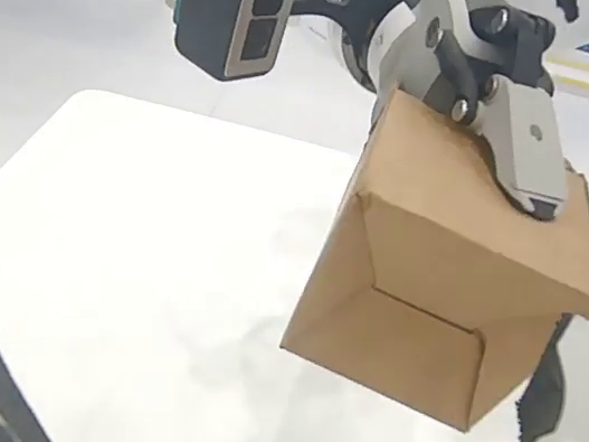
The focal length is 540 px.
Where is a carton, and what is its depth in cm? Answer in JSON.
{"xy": [448, 274], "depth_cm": 16.3}
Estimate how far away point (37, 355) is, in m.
0.386
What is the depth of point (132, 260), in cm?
47.4
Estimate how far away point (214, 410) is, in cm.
38.5
